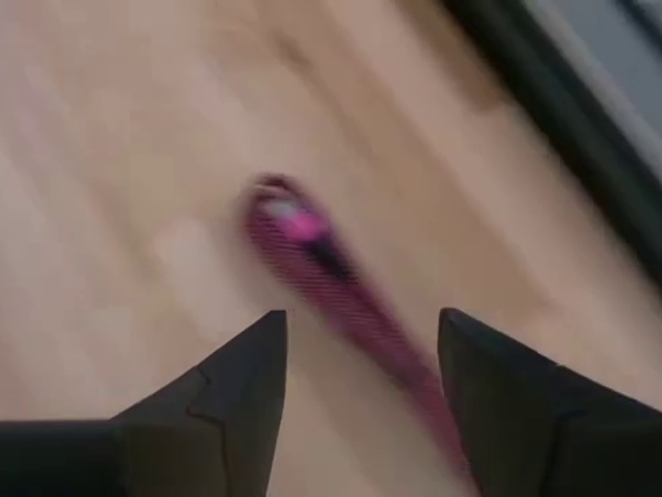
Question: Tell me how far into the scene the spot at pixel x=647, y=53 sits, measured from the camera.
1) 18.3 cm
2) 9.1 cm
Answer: 1)

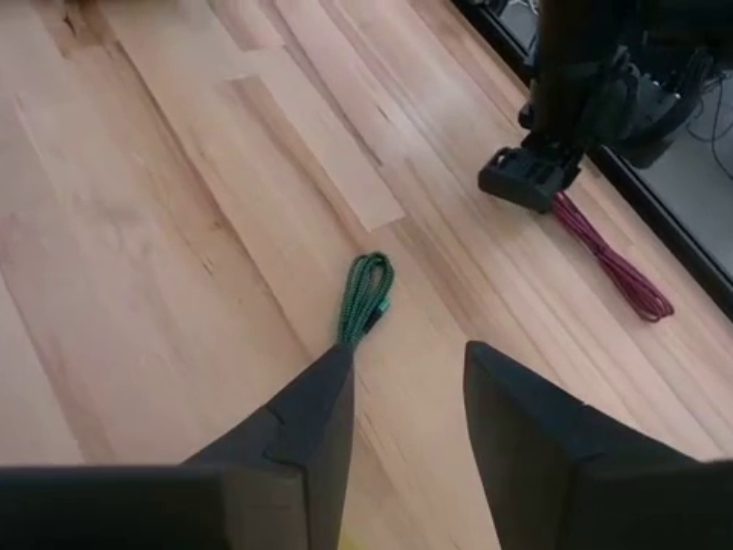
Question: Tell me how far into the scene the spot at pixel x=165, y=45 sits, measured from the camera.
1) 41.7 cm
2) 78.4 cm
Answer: 1)

